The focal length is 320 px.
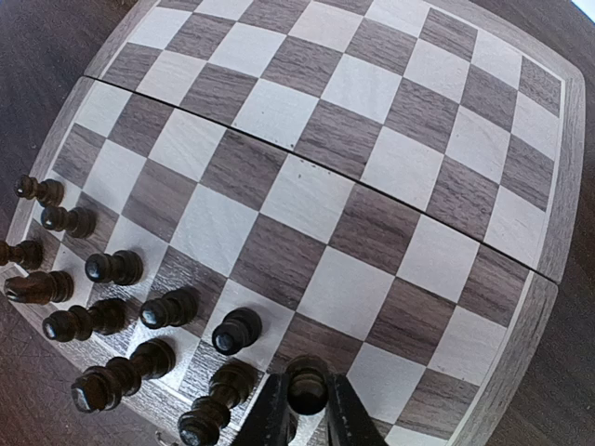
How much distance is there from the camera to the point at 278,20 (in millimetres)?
143

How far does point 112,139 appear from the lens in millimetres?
137

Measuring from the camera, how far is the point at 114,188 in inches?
5.25

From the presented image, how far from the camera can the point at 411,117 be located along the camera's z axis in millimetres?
131

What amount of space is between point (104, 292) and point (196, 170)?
0.07 meters

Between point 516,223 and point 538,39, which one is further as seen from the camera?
point 538,39

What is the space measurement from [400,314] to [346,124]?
3.29 inches

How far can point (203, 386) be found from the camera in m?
0.12

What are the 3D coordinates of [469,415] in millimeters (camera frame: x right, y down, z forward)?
(76, 89, 111)

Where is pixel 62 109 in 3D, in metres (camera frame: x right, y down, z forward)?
(-0.143, -0.066, 0.142)

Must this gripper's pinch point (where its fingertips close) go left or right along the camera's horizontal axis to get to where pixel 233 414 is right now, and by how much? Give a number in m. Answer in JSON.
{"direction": "left", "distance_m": 0.031}

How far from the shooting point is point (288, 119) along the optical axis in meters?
0.13

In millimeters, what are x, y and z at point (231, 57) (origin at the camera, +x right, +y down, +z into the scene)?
(-35, -81, 140)

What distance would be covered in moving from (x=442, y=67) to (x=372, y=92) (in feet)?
0.14

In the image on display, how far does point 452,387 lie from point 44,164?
24.0cm

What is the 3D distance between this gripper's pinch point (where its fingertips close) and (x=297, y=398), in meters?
0.01

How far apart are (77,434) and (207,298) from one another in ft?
0.52

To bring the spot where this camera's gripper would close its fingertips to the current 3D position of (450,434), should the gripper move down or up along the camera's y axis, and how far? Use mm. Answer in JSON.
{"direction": "down", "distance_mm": 44}

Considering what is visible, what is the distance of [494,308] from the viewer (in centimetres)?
11.8

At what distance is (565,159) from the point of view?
0.13 meters

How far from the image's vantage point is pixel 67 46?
0.18m

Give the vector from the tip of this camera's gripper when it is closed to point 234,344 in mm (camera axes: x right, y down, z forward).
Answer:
(-24, -14, 4)

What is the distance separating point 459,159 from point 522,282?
2.53 inches
